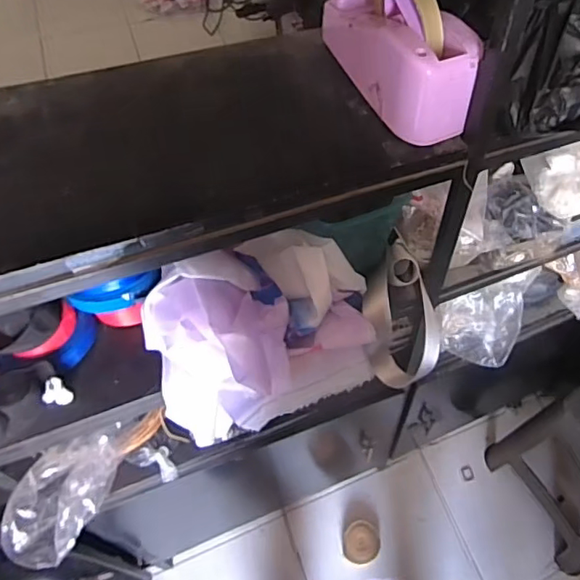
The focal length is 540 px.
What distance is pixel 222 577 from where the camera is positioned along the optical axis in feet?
4.616

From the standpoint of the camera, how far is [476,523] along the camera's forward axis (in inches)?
56.40

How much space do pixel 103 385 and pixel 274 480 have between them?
919 mm

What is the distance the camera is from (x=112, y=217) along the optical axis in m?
0.470

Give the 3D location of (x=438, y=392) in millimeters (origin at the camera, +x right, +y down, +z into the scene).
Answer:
(433, 293, 1544)

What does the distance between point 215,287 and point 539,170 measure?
1.492 ft

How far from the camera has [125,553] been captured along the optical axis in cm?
114.8

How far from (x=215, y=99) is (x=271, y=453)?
3.764ft

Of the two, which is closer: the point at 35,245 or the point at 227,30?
the point at 35,245

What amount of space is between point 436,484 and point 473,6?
1.283m

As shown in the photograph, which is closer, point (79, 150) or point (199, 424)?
point (79, 150)

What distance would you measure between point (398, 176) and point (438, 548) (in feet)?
4.050

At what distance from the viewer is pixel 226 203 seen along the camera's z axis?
0.471 metres

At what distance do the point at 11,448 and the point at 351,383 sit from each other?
1.329 feet

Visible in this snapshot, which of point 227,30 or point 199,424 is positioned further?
point 227,30

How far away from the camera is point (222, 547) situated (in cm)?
143.2

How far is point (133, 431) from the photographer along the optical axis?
0.808 m

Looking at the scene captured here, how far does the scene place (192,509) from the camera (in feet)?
4.735

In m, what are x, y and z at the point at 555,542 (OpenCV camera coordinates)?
(0.680, 0.643, 1.355)

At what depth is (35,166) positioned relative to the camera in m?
0.493

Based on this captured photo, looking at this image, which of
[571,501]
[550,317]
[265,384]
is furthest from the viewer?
[571,501]

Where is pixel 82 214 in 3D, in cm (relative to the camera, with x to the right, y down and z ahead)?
(-16.8, -6.5, 47.2)

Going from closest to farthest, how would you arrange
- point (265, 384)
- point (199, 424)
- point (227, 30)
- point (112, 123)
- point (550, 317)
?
point (112, 123), point (265, 384), point (199, 424), point (550, 317), point (227, 30)
